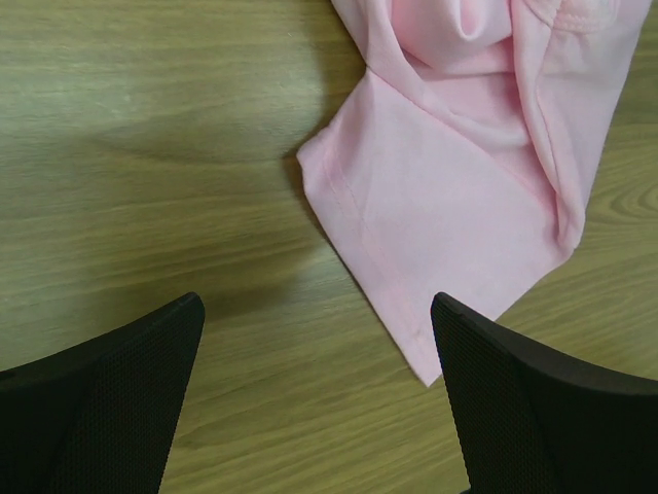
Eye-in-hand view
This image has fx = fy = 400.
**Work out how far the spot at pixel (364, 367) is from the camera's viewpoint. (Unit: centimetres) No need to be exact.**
Close to 22 cm.

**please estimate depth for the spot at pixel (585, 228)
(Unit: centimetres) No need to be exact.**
I'd say 26 cm.

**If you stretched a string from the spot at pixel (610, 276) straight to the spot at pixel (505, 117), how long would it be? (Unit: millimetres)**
approx 156 mm

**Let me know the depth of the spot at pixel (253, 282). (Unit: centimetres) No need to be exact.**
Its depth is about 18 cm.

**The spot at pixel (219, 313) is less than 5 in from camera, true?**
No

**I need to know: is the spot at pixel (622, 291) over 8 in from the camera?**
Yes

